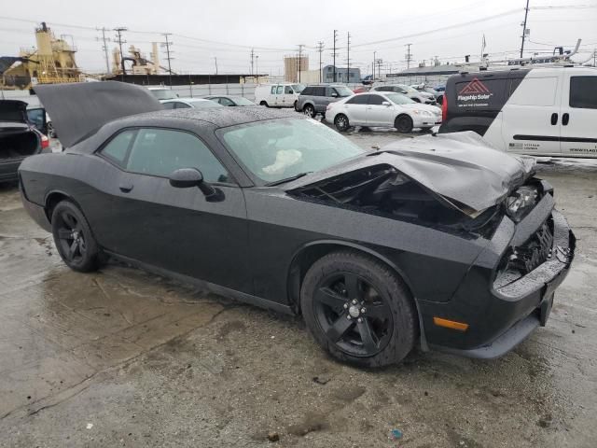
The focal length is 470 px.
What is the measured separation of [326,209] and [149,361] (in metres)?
1.47

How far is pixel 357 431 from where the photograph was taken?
228cm

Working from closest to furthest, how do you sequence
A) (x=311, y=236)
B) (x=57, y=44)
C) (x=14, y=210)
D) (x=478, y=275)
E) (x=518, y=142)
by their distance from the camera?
(x=478, y=275)
(x=311, y=236)
(x=14, y=210)
(x=518, y=142)
(x=57, y=44)

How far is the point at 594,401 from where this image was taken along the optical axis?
243 centimetres

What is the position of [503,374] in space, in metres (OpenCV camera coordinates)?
(1.18, 0.87, 2.70)

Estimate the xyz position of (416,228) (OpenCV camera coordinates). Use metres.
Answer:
(0.62, 0.02, 2.46)

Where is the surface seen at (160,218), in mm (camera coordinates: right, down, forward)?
(-1017, -38, 3463)

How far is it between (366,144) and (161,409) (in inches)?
459

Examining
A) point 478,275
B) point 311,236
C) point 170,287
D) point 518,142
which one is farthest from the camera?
point 518,142

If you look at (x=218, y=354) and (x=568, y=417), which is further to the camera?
(x=218, y=354)

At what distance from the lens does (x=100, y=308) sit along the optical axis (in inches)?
146

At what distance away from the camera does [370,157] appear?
9.82 feet

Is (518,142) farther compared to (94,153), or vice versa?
(518,142)

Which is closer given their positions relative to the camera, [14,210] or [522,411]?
[522,411]

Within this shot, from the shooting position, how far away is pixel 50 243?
5457mm

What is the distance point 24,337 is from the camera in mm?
3297

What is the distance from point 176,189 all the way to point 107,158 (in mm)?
983

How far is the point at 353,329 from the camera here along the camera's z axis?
278cm

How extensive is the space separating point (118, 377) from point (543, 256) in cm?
265

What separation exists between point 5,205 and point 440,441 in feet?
24.6

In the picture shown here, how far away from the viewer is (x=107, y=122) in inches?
174

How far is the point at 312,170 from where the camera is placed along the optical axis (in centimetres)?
337

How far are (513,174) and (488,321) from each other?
992 millimetres
